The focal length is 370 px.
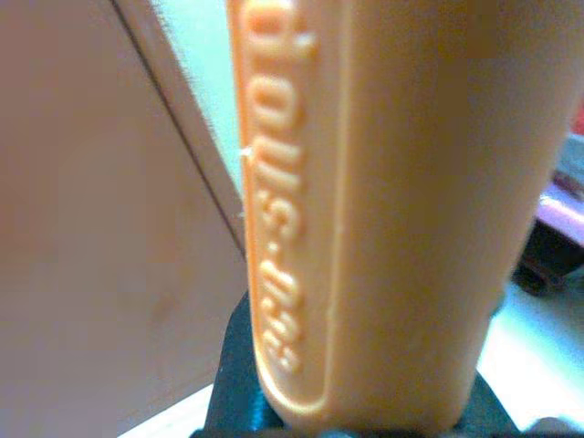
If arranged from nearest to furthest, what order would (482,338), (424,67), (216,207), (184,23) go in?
1. (424,67)
2. (482,338)
3. (184,23)
4. (216,207)

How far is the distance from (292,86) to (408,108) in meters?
0.017

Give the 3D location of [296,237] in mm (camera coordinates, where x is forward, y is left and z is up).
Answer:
(61, 0, -3)

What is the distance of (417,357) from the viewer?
6.1 cm

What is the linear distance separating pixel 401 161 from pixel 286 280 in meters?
0.029

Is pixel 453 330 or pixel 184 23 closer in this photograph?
pixel 453 330

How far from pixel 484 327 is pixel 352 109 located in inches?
1.71

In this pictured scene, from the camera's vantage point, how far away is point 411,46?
43 millimetres

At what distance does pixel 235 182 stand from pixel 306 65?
1.730ft

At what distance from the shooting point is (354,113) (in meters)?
0.048

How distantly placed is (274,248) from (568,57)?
48 mm

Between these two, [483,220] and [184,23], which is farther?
[184,23]

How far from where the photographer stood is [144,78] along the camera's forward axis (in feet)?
1.409

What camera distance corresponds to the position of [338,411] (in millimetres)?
67

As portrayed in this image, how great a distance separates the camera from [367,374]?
0.063m

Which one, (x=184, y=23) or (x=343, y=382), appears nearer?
(x=343, y=382)

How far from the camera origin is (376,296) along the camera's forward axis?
0.186ft

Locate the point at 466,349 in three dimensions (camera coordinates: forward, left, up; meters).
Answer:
(0.062, -0.029, -0.022)

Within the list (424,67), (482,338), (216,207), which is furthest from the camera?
(216,207)

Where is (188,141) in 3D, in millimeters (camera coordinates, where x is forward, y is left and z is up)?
(497, 143, 103)

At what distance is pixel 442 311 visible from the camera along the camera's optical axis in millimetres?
57

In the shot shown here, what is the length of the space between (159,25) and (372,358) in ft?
1.478

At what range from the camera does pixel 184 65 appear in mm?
442
